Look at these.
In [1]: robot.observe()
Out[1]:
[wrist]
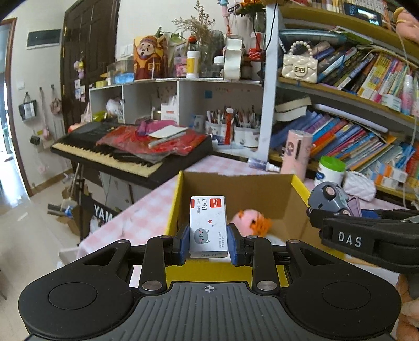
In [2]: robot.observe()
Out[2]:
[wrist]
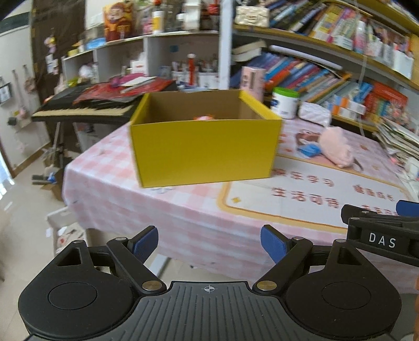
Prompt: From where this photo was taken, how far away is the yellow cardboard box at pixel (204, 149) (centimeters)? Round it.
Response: 30 cm

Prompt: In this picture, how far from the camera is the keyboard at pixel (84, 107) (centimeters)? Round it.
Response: 70 cm

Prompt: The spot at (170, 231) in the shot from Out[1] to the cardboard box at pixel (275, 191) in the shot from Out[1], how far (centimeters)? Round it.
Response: 25 cm

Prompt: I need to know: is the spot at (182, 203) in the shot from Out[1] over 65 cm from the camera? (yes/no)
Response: No

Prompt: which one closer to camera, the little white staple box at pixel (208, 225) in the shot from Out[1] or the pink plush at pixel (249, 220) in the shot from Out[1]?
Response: The little white staple box

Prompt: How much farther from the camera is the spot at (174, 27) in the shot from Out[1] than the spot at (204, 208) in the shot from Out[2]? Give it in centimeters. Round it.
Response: 56 cm

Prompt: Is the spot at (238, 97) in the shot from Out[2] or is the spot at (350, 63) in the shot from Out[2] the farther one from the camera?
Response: The spot at (350, 63) in the shot from Out[2]

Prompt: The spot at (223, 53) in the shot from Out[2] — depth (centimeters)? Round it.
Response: 64 cm

